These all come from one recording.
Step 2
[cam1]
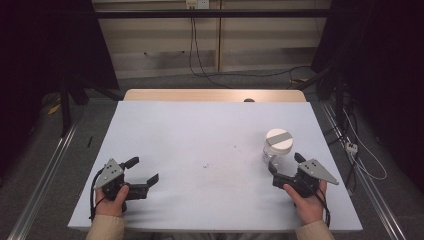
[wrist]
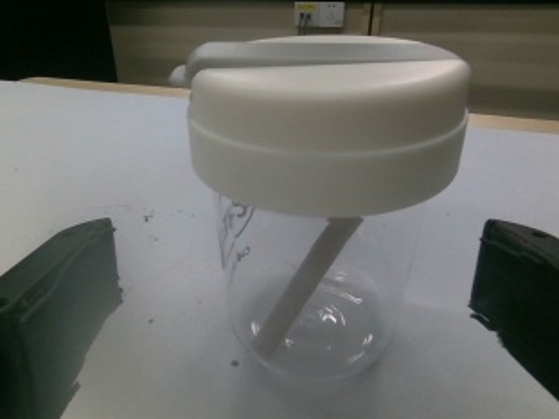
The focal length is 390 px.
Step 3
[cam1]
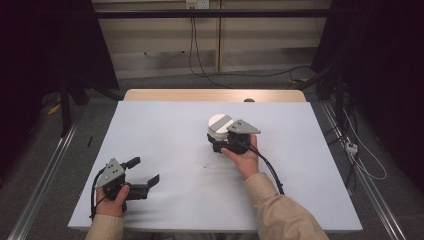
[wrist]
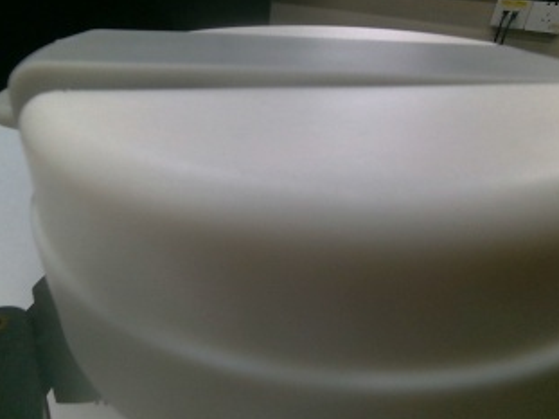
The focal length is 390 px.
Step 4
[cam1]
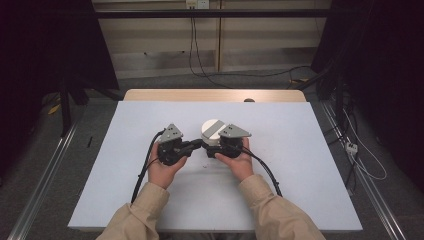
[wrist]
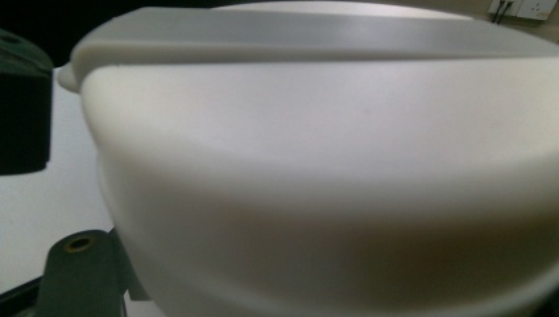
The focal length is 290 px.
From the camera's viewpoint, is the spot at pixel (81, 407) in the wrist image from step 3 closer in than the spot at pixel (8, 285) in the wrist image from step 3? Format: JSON {"result": true}
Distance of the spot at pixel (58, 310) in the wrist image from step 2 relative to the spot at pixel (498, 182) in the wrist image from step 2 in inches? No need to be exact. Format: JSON {"result_in": 12}
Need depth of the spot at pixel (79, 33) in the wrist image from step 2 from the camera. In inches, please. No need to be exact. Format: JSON {"result_in": 47}
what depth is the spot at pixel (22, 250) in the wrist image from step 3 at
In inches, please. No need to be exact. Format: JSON {"result_in": 8}
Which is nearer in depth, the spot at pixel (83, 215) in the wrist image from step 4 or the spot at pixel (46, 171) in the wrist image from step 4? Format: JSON {"result": "spot at pixel (83, 215) in the wrist image from step 4"}
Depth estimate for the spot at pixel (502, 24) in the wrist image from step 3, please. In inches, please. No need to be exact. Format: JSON {"result_in": 44}
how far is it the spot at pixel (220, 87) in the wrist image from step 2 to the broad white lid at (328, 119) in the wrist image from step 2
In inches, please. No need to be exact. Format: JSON {"result_in": 1}
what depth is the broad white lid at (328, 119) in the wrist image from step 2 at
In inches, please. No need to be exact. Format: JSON {"result_in": 3}
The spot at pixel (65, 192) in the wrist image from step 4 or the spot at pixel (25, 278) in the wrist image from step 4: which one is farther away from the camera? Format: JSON {"result": "spot at pixel (65, 192) in the wrist image from step 4"}
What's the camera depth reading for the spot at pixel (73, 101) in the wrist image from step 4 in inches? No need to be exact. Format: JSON {"result_in": 11}
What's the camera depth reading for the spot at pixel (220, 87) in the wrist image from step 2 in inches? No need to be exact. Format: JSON {"result_in": 4}
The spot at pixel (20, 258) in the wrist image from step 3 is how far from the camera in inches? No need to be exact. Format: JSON {"result_in": 8}
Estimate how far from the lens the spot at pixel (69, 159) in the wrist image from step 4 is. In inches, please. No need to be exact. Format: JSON {"result_in": 8}
